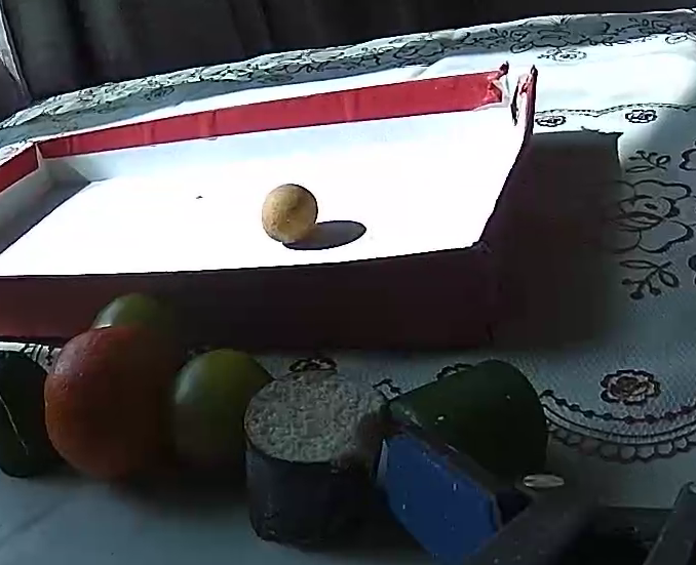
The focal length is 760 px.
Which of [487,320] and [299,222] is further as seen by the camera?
[299,222]

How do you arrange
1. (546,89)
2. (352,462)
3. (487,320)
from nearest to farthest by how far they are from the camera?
(352,462) → (487,320) → (546,89)

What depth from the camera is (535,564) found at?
0.258 ft

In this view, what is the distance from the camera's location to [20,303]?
0.294 m

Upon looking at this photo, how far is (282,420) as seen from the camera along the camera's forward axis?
18.6cm

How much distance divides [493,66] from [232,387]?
1.265 ft

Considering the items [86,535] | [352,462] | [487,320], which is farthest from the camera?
[487,320]

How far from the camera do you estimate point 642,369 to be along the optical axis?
0.220 metres

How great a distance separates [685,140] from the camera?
1.161 feet

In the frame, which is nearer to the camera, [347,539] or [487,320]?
[347,539]

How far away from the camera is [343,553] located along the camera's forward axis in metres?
0.182

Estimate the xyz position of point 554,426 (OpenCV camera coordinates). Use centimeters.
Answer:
(5.9, 4.0, 20.9)

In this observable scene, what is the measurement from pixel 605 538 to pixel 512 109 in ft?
1.072

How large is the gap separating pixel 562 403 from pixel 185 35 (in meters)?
0.845

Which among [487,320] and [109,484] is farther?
[487,320]

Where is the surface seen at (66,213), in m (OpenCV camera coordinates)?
(-0.166, -0.041, 0.432)

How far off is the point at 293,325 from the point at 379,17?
108.4 cm

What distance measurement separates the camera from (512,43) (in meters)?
0.567

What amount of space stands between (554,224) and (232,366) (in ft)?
0.523

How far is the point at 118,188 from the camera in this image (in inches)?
17.72

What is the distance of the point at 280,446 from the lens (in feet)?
0.581

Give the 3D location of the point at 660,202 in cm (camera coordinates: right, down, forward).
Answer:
(13.5, -3.2, 30.7)

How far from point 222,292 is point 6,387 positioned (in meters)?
0.079
